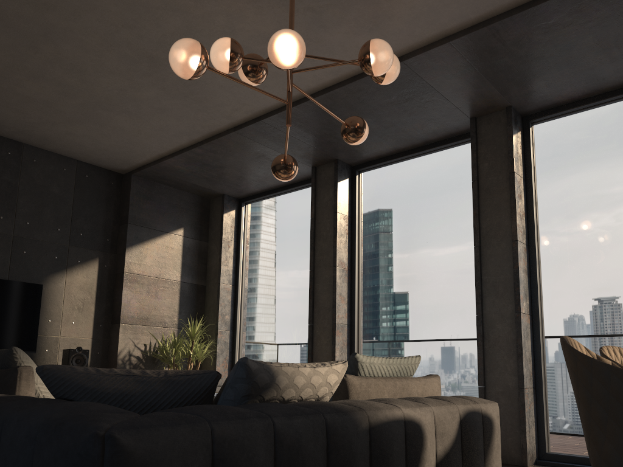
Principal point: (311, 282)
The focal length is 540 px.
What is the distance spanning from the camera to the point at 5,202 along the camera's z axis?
18.2 feet

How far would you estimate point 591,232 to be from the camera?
4.36m

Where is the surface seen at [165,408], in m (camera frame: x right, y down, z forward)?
(-0.43, 0.37, 1.58)

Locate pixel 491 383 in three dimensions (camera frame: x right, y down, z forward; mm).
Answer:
(1497, 836, 4459)

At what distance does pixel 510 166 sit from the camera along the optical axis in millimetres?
4581

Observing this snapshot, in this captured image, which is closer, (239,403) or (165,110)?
(239,403)

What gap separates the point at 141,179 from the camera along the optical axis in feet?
21.6

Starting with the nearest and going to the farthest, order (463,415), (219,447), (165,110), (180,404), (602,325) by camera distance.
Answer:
(219,447) < (180,404) < (463,415) < (602,325) < (165,110)

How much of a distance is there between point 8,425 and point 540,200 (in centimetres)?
446

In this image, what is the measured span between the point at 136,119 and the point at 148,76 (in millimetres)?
846

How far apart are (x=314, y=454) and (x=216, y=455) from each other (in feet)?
1.08

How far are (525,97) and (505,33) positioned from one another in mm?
969

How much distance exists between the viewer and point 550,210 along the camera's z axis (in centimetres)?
461

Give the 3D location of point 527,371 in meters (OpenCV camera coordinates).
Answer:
(1.74, 0.71, 4.33)

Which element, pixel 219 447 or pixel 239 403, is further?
pixel 239 403

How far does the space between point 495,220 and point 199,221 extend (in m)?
4.02

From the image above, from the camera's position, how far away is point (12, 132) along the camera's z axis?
18.1ft

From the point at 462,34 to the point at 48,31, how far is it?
292cm

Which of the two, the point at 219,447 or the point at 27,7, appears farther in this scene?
the point at 27,7

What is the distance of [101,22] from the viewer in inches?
146

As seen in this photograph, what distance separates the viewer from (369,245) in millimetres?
5816

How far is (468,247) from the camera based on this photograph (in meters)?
5.05

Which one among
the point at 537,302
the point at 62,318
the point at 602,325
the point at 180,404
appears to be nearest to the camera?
the point at 180,404
